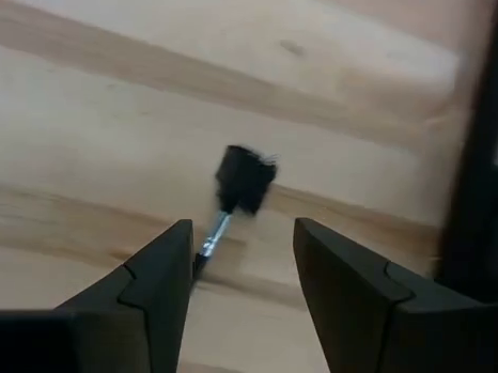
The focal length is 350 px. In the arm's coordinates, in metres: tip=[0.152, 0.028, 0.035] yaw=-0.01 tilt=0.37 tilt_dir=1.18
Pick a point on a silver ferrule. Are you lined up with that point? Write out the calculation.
Silver ferrule: at (223, 216)
Going straight down, the gripper lands at: (226, 217)
Offset right in the image ≈ -0.001 m
Offset up in the image ≈ 0.001 m
Image right, in the arm's axes = (cos(yaw), sin(yaw)) = (cos(-0.01), sin(-0.01)) = (1.000, -0.010)
Image up, in the arm's axes = (-sin(yaw), cos(yaw)) = (0.010, 1.000)
Move = offset right * image right + offset up * image up = -0.001 * (1.000, -0.010) + 0.001 * (0.010, 1.000) = (-0.001, 0.001) m
Target = tip + move = (0.152, 0.028) + (-0.001, 0.001) = (0.151, 0.029) m
Length of the move = sqrt((-0.001)^2 + 0.001^2) = 0.001 m
Lined up (within 0.02 m)? 0.001 < 0.02, so yes
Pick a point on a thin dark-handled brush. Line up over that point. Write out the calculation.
Thin dark-handled brush: at (247, 171)
Going straight down, the gripper lands at: (226, 217)
Offset right in the image ≈ 0.009 m
Offset up in the image ≈ 0.021 m
Image right, in the arm's axes = (cos(yaw), sin(yaw)) = (cos(-0.01), sin(-0.01)) = (1.000, -0.010)
Image up, in the arm's axes = (-sin(yaw), cos(yaw)) = (0.010, 1.000)
Move = offset right * image right + offset up * image up = 0.009 * (1.000, -0.010) + 0.021 * (0.010, 1.000) = (0.009, 0.021) m
Target = tip + move = (0.152, 0.028) + (0.009, 0.021) = (0.161, 0.049) m
Length of the move = sqrt(0.009^2 + 0.021^2) = 0.023 m
Lined up already (within 0.02 m)? 0.023 >= 0.02, so no
